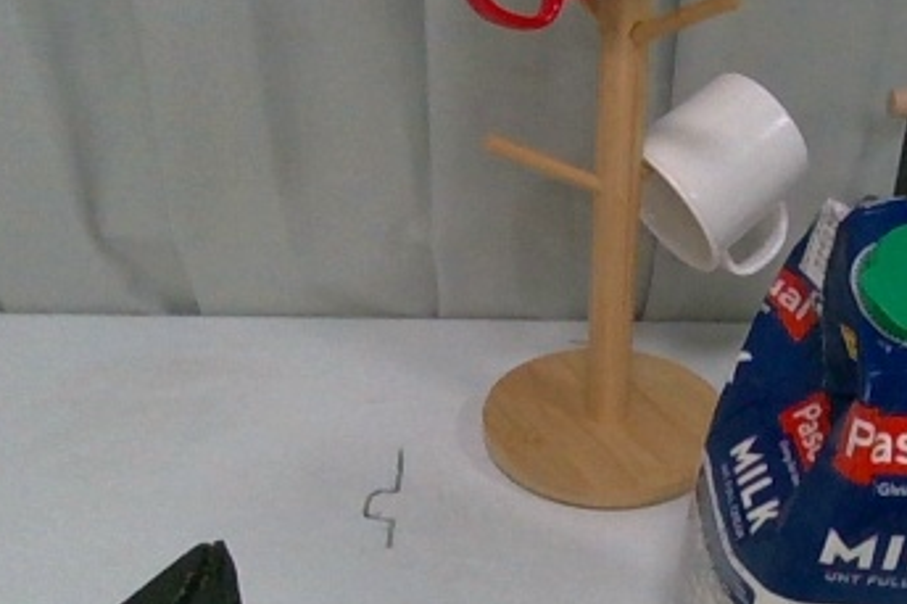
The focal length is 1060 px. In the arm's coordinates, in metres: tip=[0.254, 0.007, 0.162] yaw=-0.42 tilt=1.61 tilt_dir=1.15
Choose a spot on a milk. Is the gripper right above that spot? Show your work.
Milk: pixel (831, 584)
Where the gripper would land: below the picture
Gap right in the picture ≈ 0.073 m
Gap up in the picture ≈ 0.148 m
Picture right, in the arm's axes = (cos(yaw), sin(yaw)) = (cos(-0.42), sin(-0.42)) = (0.913, -0.408)
Picture up, in the arm's axes = (-sin(yaw), cos(yaw)) = (0.408, 0.913)
Move = gap right × picture right + gap up × picture up = 0.073 × (0.913, -0.408) + 0.148 × (0.408, 0.913) = (0.127, 0.105) m
New position = tip + move = (0.254, 0.007) + (0.127, 0.105) = (0.381, 0.112) m
Length of the move = √(0.127² + 0.105²) = 0.165 m
Lined up (within 0.02 m)? 0.165 ≥ 0.02, so no
